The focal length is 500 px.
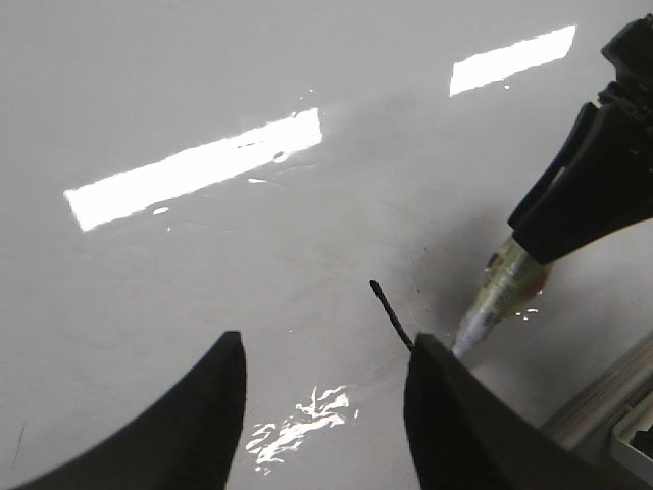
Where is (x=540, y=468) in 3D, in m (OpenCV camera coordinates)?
(0.028, 0.032, 0.066)

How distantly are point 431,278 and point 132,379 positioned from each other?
166mm

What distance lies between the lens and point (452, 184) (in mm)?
322

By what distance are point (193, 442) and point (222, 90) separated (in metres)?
0.247

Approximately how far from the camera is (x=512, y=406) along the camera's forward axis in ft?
0.922

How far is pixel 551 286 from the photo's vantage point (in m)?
0.320

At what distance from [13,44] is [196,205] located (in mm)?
127

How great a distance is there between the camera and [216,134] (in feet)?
0.918

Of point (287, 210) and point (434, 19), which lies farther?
point (434, 19)

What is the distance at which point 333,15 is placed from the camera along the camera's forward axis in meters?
0.343

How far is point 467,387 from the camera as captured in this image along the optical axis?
88 mm

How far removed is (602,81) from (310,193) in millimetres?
291

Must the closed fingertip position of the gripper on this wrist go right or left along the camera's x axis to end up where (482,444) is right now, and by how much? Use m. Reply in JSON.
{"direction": "right", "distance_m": 0.022}

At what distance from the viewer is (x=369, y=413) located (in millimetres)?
252

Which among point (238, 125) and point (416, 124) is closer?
point (238, 125)

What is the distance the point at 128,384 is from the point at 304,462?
8.7cm

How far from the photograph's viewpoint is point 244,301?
0.251m

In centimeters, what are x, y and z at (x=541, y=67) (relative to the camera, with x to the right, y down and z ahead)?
(16.8, -12.3, 39.8)

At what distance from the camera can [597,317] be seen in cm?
32.4

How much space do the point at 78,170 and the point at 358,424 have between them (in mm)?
185

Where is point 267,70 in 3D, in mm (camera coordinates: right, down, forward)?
(-36, -94, 307)

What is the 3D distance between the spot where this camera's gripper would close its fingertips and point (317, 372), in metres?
0.140

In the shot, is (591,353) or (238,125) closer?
(238,125)

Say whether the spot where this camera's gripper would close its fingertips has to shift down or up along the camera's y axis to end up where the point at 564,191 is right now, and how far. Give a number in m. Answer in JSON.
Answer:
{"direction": "up", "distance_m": 0.047}

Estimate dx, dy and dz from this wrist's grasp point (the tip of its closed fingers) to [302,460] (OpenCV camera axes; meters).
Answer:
(-0.011, 0.076, 0.117)

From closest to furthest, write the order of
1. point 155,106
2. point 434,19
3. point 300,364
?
point 300,364
point 155,106
point 434,19

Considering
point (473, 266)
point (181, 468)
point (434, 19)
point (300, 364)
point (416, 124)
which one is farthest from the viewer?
point (434, 19)
